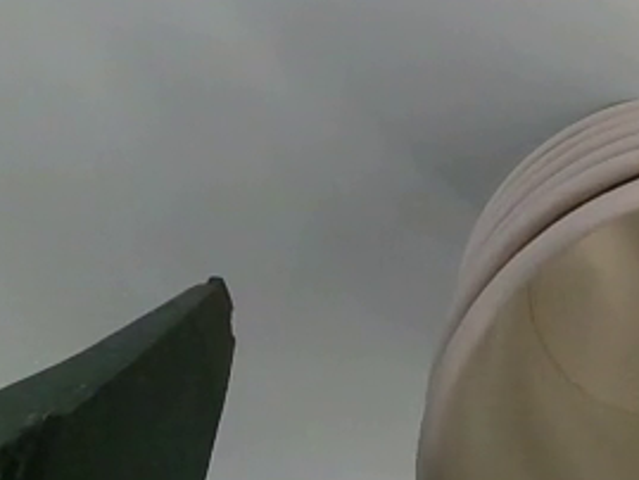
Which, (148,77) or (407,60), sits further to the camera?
(148,77)

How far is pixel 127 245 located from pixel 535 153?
0.13 m

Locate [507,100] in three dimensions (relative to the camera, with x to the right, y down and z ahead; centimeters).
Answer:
(5.3, -3.9, 25.5)

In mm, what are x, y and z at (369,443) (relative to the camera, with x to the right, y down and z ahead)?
(16, 63, 295)

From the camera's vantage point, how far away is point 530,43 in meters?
0.25

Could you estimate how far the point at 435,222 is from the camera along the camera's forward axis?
0.27 meters

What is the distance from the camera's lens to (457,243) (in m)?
0.27

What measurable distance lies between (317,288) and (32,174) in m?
0.09

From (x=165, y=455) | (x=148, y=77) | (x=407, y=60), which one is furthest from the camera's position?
(x=148, y=77)

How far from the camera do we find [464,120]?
0.852 feet

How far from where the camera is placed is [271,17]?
0.27m

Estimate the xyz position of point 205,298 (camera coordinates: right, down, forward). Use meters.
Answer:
(-0.016, 0.009, 0.145)

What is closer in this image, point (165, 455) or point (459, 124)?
point (165, 455)

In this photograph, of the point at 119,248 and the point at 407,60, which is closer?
the point at 407,60

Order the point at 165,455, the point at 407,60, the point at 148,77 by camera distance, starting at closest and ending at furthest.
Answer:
1. the point at 165,455
2. the point at 407,60
3. the point at 148,77

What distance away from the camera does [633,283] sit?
0.799 feet

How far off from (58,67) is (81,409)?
20.2 centimetres

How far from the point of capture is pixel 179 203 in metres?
0.29

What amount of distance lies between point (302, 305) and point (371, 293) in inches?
0.85

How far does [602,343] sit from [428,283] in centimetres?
5.5

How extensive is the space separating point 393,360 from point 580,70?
0.339 ft

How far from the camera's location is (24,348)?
12.36 inches

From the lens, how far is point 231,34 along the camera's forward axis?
0.27 m
